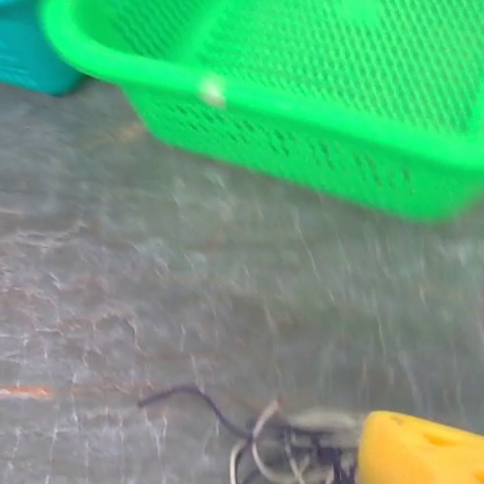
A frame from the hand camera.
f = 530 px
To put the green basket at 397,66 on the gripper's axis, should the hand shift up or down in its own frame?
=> up
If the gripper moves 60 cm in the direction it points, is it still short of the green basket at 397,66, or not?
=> no
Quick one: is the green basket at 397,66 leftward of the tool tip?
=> no
